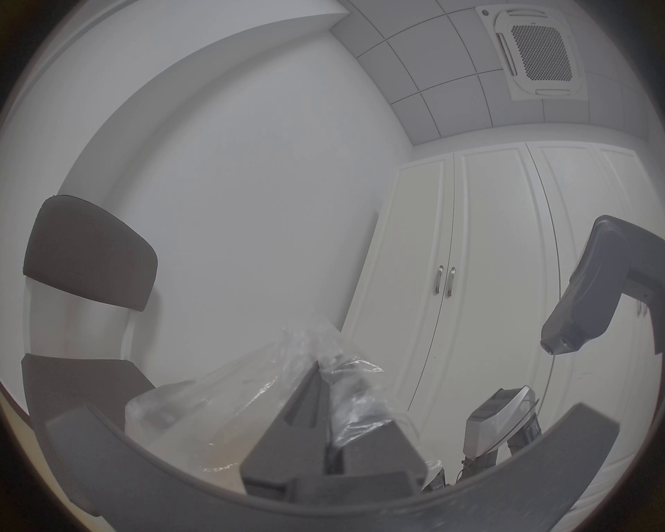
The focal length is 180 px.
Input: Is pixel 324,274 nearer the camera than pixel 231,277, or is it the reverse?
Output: pixel 231,277
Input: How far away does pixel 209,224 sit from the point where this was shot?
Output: 58.2cm
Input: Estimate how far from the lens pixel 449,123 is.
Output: 143.0cm
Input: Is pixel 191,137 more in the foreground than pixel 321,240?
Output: yep
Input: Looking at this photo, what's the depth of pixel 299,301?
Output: 89.2cm
